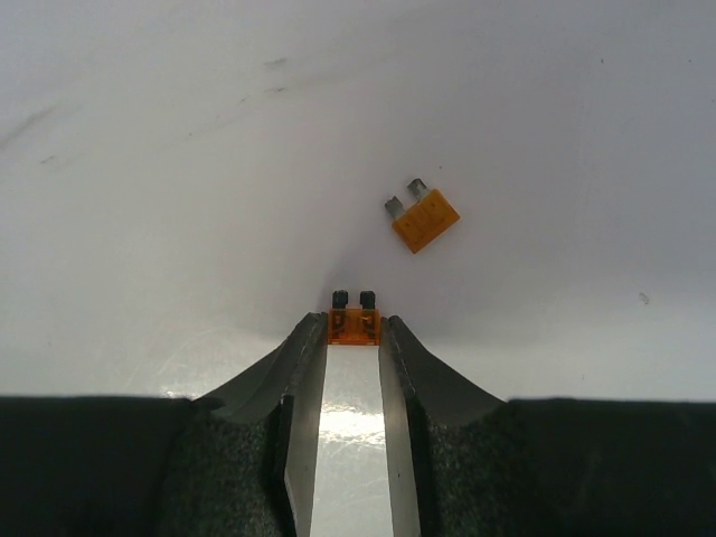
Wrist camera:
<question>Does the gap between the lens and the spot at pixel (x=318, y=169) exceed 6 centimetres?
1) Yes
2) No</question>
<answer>1</answer>
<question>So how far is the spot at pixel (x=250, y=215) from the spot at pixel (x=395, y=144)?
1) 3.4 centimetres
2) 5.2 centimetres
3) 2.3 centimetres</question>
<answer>2</answer>
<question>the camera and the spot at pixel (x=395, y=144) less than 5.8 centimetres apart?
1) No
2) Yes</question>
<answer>1</answer>
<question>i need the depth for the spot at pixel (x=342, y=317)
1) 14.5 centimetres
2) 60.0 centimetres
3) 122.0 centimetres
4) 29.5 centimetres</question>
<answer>1</answer>
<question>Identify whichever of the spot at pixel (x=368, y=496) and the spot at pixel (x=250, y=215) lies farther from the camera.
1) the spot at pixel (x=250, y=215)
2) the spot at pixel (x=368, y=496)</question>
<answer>2</answer>
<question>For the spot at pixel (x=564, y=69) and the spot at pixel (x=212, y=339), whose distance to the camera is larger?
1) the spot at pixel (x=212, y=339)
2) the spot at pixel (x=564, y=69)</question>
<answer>1</answer>
